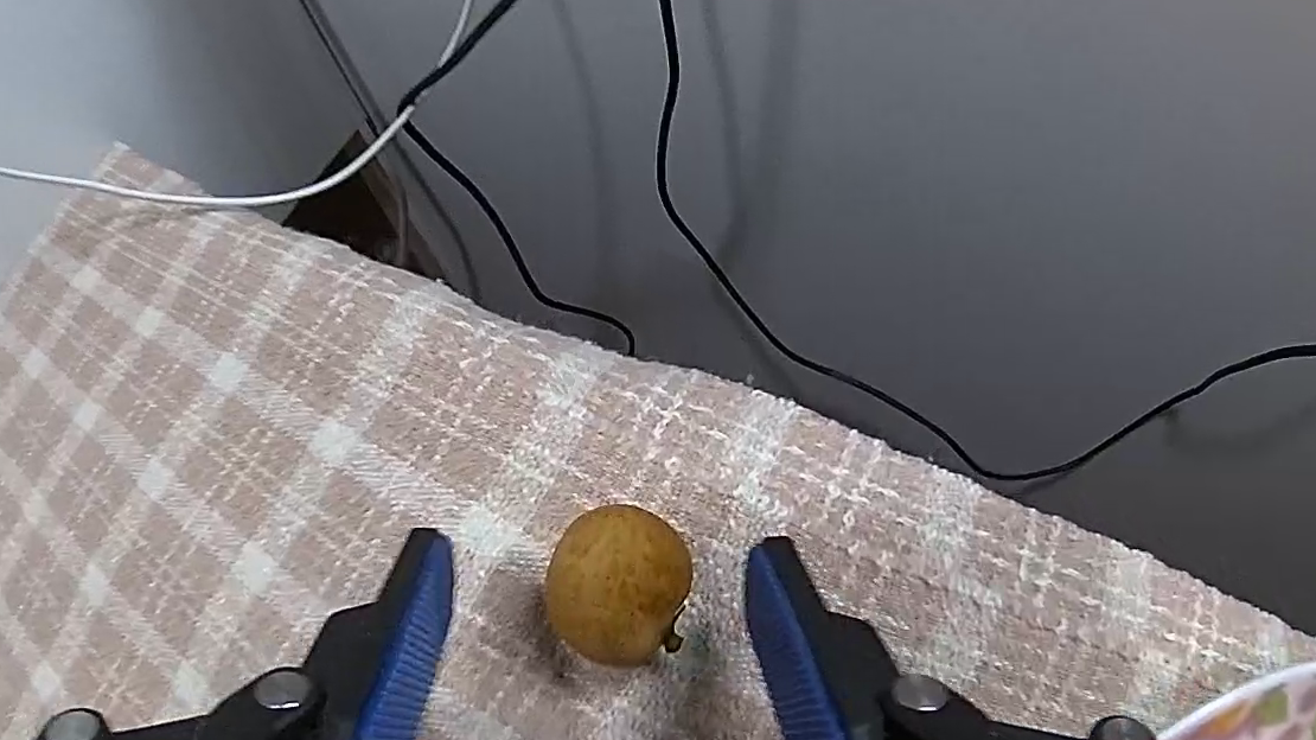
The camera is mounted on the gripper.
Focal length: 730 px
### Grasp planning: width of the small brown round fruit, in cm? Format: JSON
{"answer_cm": 2.6}

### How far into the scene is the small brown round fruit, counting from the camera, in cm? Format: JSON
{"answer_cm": 12.1}

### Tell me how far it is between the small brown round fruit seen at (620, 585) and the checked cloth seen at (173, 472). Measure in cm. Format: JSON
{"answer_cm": 13.4}

